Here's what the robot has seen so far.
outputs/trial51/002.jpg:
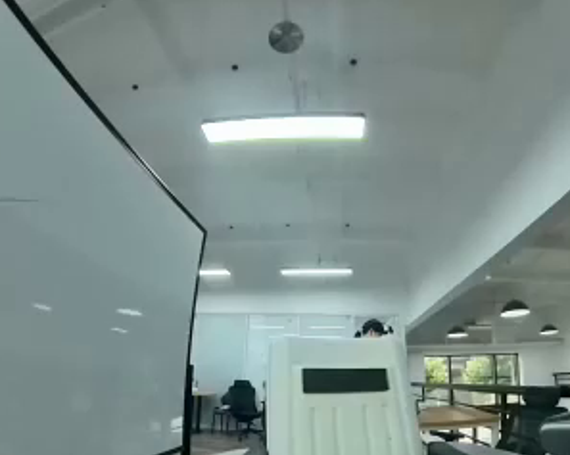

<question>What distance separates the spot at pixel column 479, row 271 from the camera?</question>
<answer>about 2.84m</answer>
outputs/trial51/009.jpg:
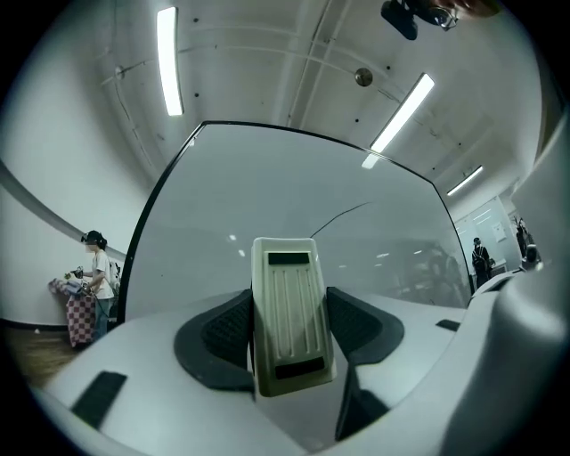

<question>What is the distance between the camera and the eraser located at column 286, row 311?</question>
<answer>about 0.08m</answer>
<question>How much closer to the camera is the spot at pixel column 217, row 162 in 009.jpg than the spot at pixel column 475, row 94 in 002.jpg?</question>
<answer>2.38m</answer>
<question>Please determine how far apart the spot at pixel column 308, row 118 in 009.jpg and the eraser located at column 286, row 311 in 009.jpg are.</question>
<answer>about 2.61m</answer>
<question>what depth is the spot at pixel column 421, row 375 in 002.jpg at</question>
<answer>about 4.62m</answer>
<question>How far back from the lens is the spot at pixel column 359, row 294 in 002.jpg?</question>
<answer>about 6.01m</answer>
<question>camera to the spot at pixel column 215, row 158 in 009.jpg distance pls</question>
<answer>about 0.30m</answer>
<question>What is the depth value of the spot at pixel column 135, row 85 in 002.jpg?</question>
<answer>about 2.98m</answer>
